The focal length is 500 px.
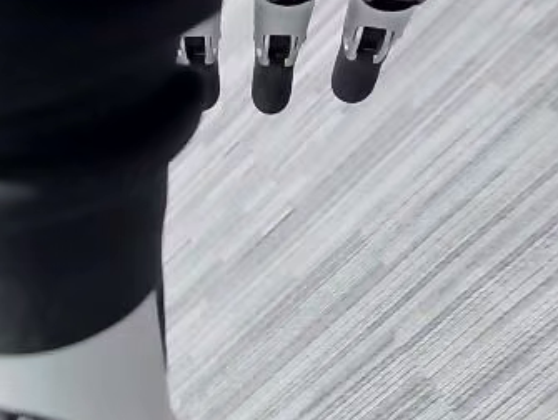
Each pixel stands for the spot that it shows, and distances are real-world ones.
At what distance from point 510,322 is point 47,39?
644 mm

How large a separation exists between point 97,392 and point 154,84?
0.180 feet

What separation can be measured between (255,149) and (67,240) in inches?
37.08

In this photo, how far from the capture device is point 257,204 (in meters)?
0.930

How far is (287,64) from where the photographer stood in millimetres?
191

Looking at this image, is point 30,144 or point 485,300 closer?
point 30,144

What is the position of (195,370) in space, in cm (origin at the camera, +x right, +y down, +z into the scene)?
(-13.9, 26.4, 84.6)

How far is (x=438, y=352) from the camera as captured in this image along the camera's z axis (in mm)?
648

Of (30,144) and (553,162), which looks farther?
(553,162)

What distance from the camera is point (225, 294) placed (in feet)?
2.891

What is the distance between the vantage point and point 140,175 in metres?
0.071

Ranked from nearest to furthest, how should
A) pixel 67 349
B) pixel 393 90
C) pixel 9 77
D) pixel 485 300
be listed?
pixel 9 77
pixel 67 349
pixel 485 300
pixel 393 90

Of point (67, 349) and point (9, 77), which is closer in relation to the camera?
point (9, 77)

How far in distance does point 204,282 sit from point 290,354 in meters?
0.234

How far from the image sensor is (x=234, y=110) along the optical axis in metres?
1.110

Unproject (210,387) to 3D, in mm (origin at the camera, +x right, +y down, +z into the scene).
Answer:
(-110, 278, 815)

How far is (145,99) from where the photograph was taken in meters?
0.068

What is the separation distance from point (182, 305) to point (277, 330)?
224 mm

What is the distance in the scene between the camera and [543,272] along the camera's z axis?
62.3 centimetres

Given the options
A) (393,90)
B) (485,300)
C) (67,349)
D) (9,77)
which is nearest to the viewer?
(9,77)

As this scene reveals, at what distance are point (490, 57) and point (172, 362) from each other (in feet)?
2.300

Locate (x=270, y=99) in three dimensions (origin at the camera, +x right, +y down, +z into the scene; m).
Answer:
(-0.003, -0.045, 0.206)

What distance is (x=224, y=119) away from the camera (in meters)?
1.121
